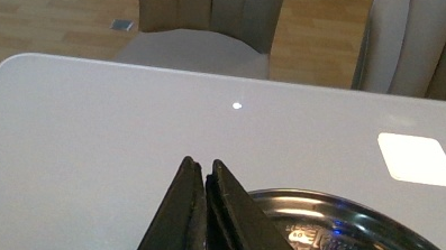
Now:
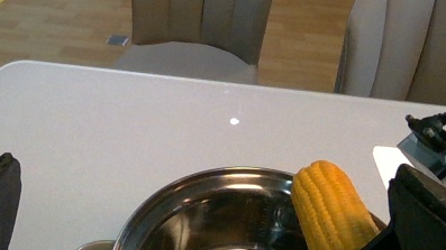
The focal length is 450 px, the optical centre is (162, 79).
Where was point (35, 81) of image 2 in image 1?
[40, 75]
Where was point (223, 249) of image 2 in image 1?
out of view
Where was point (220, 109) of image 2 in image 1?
[234, 107]
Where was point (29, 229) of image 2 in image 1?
[37, 244]
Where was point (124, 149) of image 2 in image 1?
[137, 152]
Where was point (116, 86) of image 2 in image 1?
[126, 81]
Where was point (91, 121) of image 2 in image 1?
[101, 120]
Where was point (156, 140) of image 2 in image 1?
[172, 142]
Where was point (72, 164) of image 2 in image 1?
[82, 169]
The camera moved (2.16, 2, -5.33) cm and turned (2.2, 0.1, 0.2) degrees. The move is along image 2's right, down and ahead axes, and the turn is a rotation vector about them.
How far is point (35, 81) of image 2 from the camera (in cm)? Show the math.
Match in image 1: (40, 75)
Lens distortion: small
Corrected for the turn = (40, 75) rotated by (-2.2, -0.1, -0.2) degrees = (39, 93)
Disparity in y = 93 − 81 = 12 px
Pixels from centre = 93 − 79 = 14 px
Depth = (focal length × move down − pixels from centre × move ahead) ÷ disparity = (450 × 2 − 14 × (-5.33)) ÷ 12 = (900 − (-74.62)) ÷ 12 = 974.62 ÷ 12 = 81.2 cm
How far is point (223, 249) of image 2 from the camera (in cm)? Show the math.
Match in image 1: out of view, so can't triangulate
Depth by eye ≈ 41.4 cm
